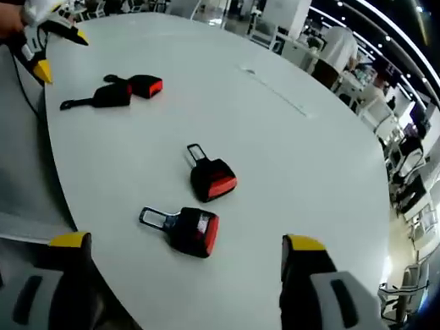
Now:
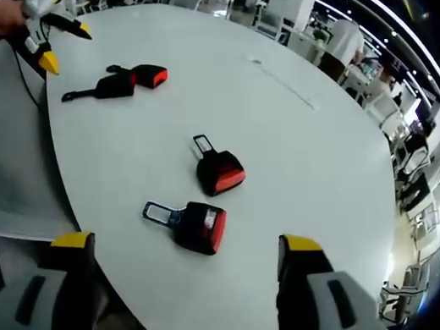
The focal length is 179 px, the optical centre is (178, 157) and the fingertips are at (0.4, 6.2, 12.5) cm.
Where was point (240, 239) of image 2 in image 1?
[234, 242]
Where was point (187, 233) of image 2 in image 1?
[181, 237]
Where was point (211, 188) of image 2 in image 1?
[205, 194]
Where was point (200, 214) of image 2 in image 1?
[194, 219]
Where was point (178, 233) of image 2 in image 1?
[173, 237]
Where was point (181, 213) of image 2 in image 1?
[176, 218]
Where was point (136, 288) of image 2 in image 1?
[133, 291]
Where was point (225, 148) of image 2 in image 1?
[218, 156]
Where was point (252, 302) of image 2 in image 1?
[249, 305]
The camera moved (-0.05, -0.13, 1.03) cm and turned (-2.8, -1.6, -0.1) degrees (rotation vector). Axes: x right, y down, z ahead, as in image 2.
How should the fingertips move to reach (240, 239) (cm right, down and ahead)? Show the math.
In image 1: (234, 242)
Lens distortion: too large to triangulate
Depth ≈ 18.5 cm
Right of the camera ≈ 7.3 cm
Down from the camera ≈ 9.5 cm
From the fingertips = (right, down, depth) − fingertips = (7.3, 9.5, 18.5) − (0.4, 6.2, 12.5) = (6.9, 3.3, 6.0) cm
Would closing now pinch that exact spot? no
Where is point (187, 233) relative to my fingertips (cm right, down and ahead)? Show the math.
In image 1: (181, 237)
Lens distortion: small
With the camera's turn undone = (181, 237) rotated by (2.8, 1.6, 0.1) degrees = (186, 227)
Parallax in y = 227 − 233 = -6 px, too small to triangulate
Depth ≈ 16.8 cm
Right of the camera ≈ 0.9 cm
Down from the camera ≈ 7.6 cm
From the fingertips = (right, down, depth) − fingertips = (0.9, 7.6, 16.8) − (0.4, 6.2, 12.5) = (0.5, 1.4, 4.3) cm
Would closing now pinch that exact spot? no
